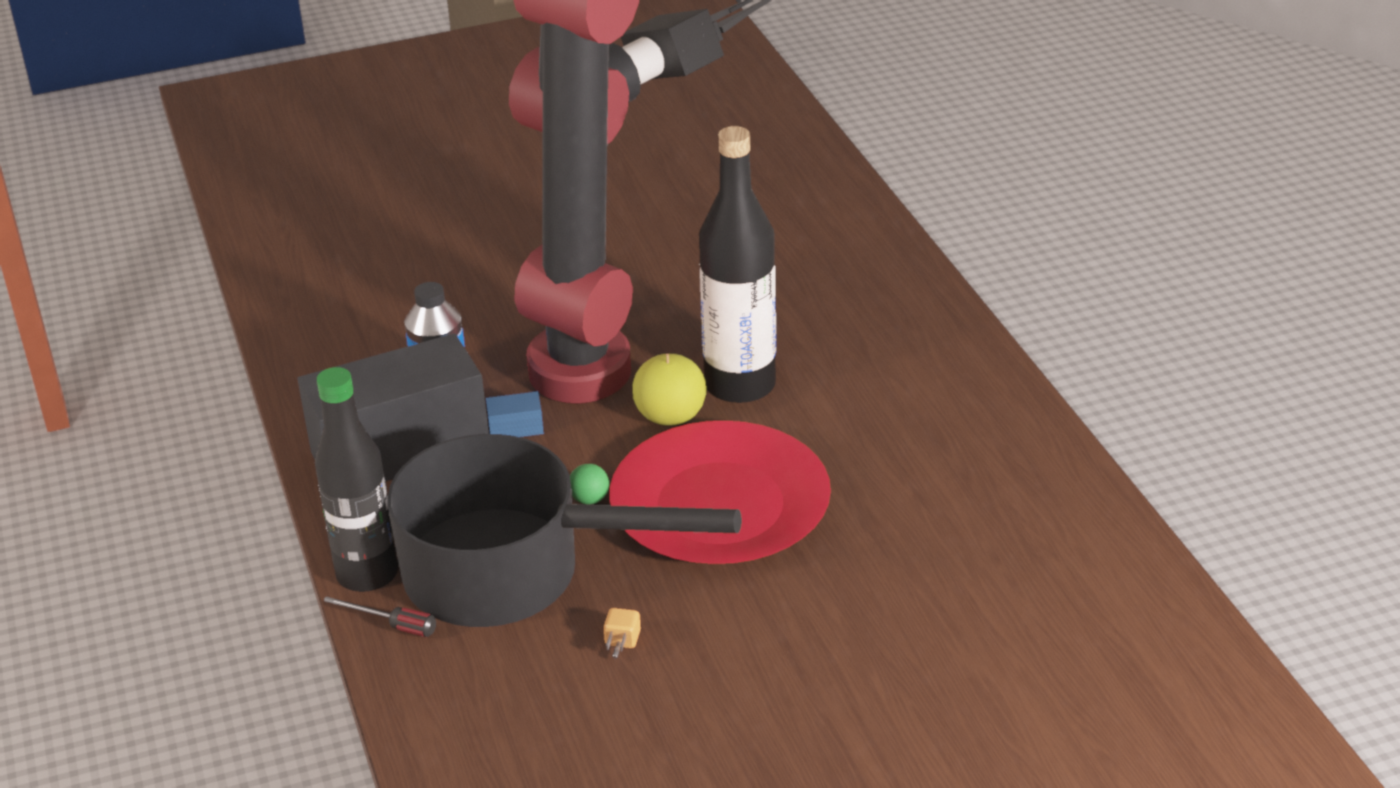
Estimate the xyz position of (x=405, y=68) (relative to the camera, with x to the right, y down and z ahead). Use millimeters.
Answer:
(-392, -433, 2787)

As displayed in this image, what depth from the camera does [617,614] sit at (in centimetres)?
190.4

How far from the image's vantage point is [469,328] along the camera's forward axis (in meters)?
2.31

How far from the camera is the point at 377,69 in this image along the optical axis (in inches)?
109.72

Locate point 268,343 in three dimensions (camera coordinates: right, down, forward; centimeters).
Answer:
(-47.4, -5.5, 230.0)

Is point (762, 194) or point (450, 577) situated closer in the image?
point (450, 577)

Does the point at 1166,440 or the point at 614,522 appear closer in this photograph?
the point at 614,522

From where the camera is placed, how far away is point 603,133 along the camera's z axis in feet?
6.77

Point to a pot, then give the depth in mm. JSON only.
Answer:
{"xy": [501, 510], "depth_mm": 2058}

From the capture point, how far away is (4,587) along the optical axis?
10.454ft

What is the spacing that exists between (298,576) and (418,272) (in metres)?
0.93

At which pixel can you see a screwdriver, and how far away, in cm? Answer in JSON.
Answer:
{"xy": [398, 618], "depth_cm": 191.9}

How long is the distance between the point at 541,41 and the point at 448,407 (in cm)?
37.2

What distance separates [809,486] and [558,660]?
0.32 m

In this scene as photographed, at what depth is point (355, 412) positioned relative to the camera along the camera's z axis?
1.88 metres

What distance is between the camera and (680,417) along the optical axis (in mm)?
2134

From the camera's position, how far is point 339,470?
1891 millimetres

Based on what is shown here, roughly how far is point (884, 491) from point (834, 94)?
2344 millimetres

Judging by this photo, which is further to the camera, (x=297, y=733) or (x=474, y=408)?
(x=297, y=733)
